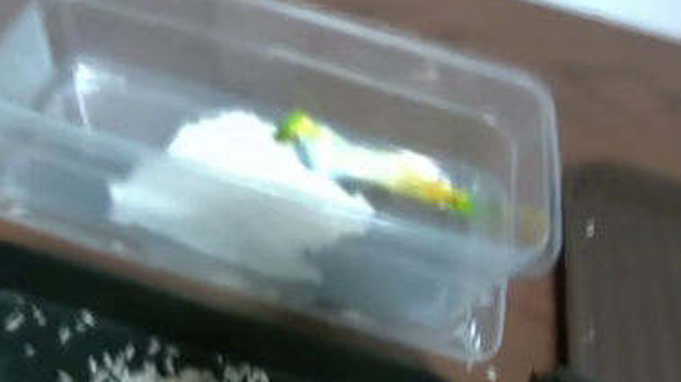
Query: What's the camera's distance to point (214,38)? Use cm. Digits only.
Result: 36.1
Query: Camera distance of point (46,379)? Use cm. Digits only.
Result: 28.4
Query: Pick the farther one: point (384,312) or point (377,359).
Result: point (384,312)
Query: Is it more than 50 centimeters from the camera to point (261,28)?
Result: no
Query: Give me the range from the camera to point (256,366). Use cm. Digits only.
Result: 31.4
